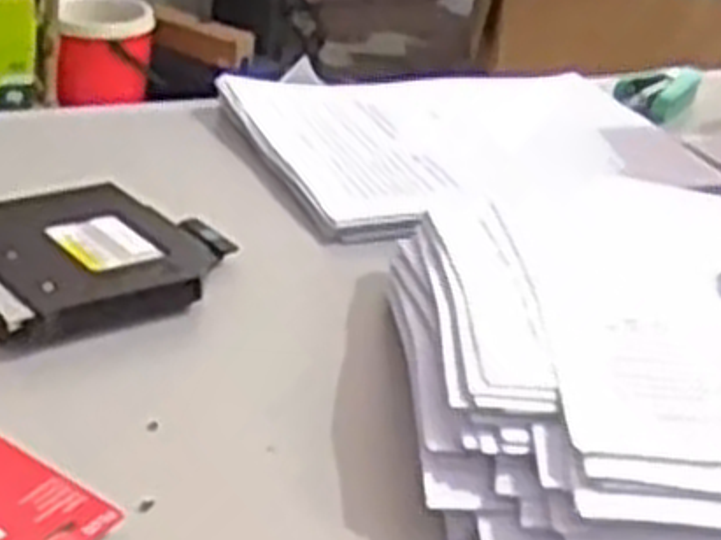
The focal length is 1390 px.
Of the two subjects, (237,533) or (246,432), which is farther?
(246,432)

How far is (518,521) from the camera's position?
0.561 m

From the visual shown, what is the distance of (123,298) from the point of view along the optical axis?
704 mm

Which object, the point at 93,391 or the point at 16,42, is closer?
the point at 93,391

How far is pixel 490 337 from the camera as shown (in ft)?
2.035

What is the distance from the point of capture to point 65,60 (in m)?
2.736

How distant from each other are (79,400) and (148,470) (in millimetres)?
63

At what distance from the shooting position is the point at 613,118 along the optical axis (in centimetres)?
106.2

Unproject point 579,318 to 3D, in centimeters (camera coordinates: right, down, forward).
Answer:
(10.2, 2.2, 64.7)

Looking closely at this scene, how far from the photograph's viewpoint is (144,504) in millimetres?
580

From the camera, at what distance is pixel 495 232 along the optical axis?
2.445ft

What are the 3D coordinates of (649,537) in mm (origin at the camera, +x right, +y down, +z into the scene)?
(114, 105, 548)

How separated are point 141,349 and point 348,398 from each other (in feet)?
0.348

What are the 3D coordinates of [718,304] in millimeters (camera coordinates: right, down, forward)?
(176, 17, 684)

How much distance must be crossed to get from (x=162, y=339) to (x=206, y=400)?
0.182 ft

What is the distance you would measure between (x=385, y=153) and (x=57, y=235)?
265mm

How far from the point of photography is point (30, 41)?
256.0cm

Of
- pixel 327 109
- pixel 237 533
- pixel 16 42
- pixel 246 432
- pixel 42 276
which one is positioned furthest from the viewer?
pixel 16 42

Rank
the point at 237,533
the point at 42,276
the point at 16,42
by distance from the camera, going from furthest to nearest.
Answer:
the point at 16,42
the point at 42,276
the point at 237,533

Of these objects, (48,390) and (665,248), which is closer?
(48,390)

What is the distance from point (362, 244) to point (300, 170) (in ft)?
0.374

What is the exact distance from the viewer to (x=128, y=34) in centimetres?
284.6

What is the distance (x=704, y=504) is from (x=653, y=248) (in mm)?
222
